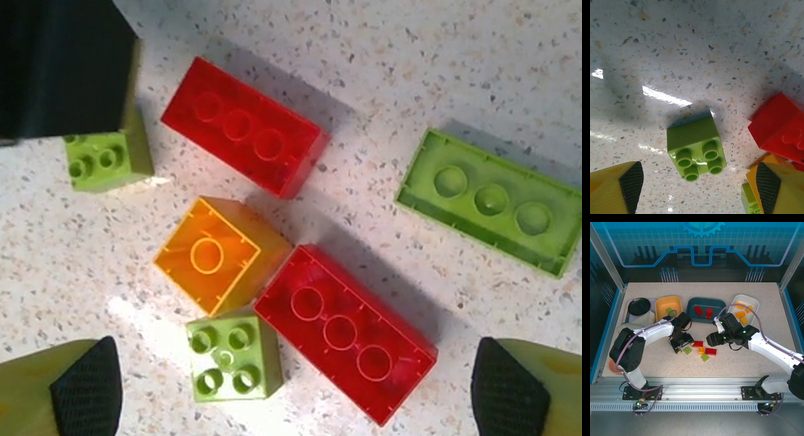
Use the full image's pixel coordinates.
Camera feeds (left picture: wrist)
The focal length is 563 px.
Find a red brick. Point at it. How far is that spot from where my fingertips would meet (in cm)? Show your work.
Where the fingertips would meet: pixel (295, 367), depth ≈ 9.3 cm
Red brick: pixel (346, 333), depth ≈ 20.5 cm
Ahead = object depth − fingertip depth = 20.5 − 9.3 = 11.2 cm
Right of the fingertips ≈ 2.0 cm
Down from the fingertips ≈ 2.9 cm
Straight-line distance = √(ahead² + right² + down²) = √(11.2² + 2.0² + 2.9²) = 11.7 cm
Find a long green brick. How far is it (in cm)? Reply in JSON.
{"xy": [496, 200], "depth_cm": 20.5}
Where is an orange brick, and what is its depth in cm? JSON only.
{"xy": [211, 251], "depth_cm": 20.7}
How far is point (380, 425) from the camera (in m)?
0.195
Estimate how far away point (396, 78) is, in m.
0.231
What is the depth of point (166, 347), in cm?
24.9
